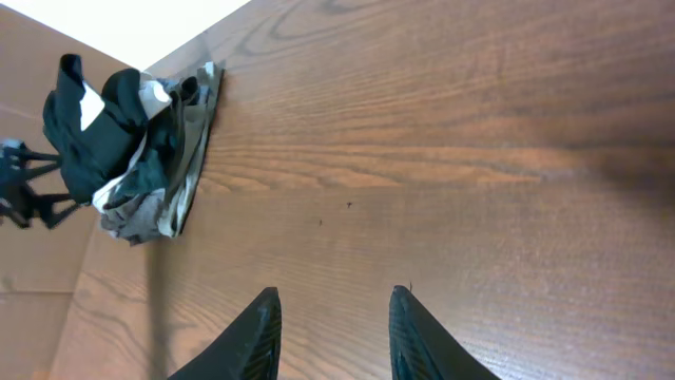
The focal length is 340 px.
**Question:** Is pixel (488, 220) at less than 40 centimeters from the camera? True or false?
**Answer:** true

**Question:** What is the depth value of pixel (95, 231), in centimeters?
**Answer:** 83.2 centimeters

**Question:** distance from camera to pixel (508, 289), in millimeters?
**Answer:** 225 millimeters

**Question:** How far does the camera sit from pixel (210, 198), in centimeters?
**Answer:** 51.0 centimeters

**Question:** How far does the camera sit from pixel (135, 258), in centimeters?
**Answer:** 63.4 centimeters

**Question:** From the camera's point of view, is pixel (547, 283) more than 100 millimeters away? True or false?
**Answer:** true

